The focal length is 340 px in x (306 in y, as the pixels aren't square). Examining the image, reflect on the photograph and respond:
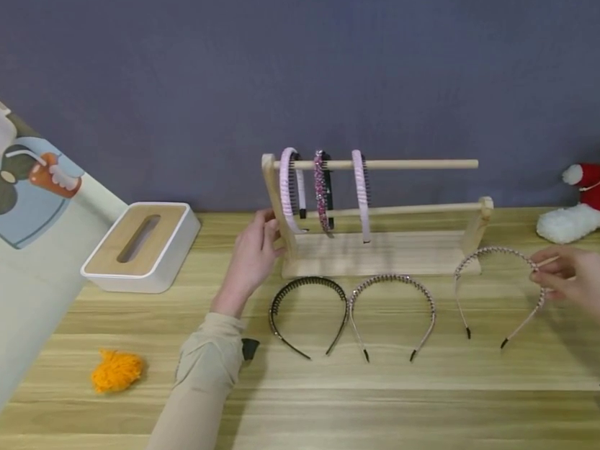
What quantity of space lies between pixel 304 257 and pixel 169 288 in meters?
0.232

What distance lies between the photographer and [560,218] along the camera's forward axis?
52.6cm

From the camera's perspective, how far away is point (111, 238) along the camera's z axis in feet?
2.058

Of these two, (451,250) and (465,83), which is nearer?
(465,83)

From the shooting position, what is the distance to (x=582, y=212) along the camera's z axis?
52.3 cm

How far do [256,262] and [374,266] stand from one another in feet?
0.704

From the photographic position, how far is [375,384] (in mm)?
444

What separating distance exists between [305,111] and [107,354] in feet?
1.508

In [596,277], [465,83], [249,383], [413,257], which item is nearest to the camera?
[596,277]

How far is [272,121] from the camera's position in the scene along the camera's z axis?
19.09 inches

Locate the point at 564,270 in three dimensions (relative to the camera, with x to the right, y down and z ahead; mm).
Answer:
(340, 66, 392)

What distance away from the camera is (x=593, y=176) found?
524 mm

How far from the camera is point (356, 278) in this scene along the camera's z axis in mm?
553

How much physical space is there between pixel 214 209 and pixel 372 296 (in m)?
0.376

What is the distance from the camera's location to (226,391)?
1.331ft

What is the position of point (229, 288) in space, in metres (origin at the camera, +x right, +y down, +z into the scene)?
(-0.085, 0.086, 0.431)

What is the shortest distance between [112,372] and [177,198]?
341 mm

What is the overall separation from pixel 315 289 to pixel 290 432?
216 mm

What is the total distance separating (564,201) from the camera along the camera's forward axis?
59.2 centimetres

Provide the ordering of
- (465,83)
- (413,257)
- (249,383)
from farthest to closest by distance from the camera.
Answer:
(413,257) → (249,383) → (465,83)

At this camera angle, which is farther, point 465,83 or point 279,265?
point 279,265

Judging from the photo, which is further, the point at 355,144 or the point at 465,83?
the point at 355,144

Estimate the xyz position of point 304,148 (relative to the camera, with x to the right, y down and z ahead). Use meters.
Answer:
(0.007, -0.128, 0.510)
